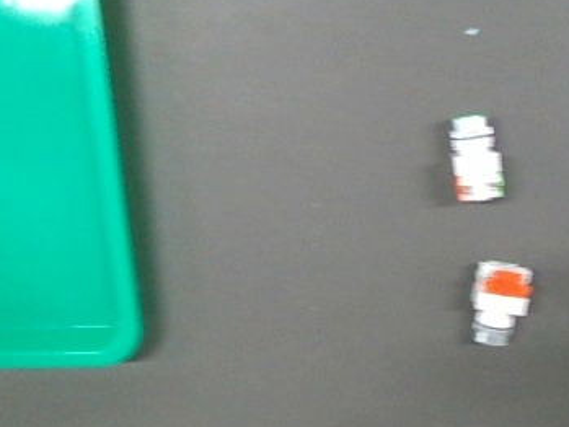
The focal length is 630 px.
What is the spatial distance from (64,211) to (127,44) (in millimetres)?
142

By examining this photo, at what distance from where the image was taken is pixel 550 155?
46.7 cm

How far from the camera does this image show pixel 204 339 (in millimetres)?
545

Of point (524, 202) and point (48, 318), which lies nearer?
point (524, 202)

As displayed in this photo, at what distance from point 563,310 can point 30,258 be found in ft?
1.446

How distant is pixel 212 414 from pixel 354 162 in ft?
0.833

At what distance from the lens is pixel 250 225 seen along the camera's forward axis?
0.518 m

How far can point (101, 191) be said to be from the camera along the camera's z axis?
0.529 meters

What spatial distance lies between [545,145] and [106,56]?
0.340 m

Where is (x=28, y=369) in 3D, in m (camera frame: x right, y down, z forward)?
(-0.219, 0.136, 0.578)

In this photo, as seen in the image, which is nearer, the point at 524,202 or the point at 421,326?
the point at 524,202

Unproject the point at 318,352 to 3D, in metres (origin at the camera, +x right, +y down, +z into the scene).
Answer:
(0.029, 0.118, 0.531)

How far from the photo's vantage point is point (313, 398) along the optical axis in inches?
21.24

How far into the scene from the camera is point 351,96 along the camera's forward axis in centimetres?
48.6

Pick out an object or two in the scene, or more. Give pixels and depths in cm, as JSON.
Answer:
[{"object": "green tray", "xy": [4, 344], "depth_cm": 55.2}]

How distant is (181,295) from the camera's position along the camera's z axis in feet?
1.771

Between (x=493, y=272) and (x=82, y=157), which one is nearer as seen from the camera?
(x=493, y=272)

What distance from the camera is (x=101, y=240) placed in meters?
0.539
